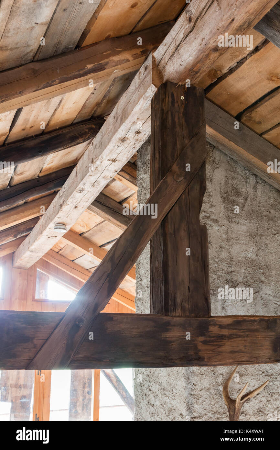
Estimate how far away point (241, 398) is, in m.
1.809
